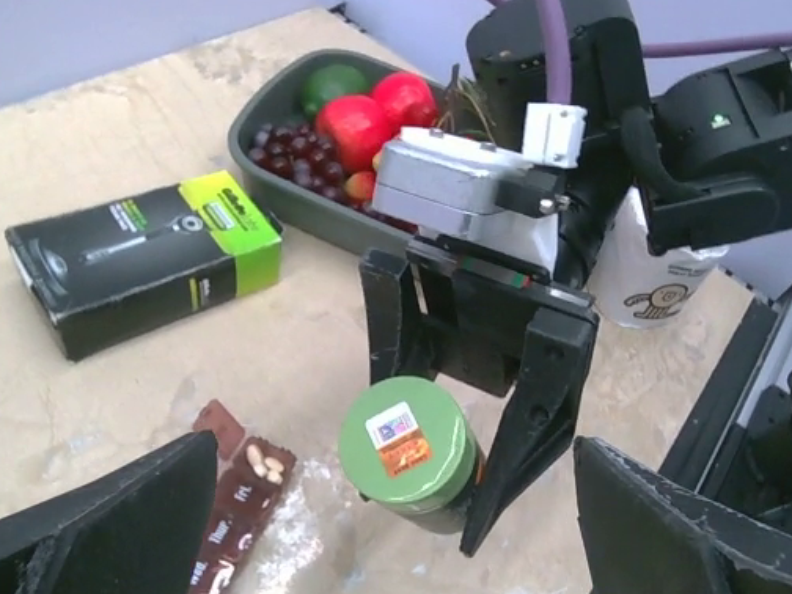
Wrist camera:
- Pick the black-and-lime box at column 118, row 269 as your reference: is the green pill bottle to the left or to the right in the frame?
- right
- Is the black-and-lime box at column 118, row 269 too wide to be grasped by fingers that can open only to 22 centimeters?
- no
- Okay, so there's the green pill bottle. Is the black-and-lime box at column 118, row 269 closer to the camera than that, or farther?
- farther
